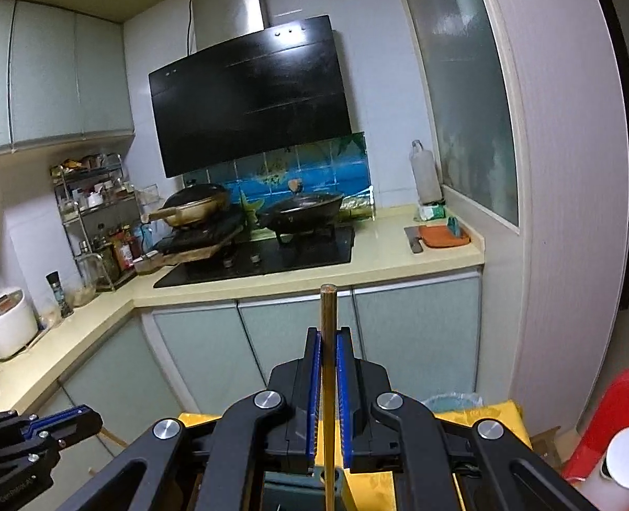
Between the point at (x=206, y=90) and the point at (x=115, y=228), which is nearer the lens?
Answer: The point at (x=206, y=90).
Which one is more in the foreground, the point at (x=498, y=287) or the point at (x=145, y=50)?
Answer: The point at (x=498, y=287).
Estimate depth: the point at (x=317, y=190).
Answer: 1.41 meters.
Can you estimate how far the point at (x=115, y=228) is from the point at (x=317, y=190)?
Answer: 1.01 meters.
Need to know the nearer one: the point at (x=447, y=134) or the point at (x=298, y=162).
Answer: The point at (x=447, y=134).
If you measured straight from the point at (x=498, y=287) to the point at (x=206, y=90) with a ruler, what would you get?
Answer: 1.30 meters.
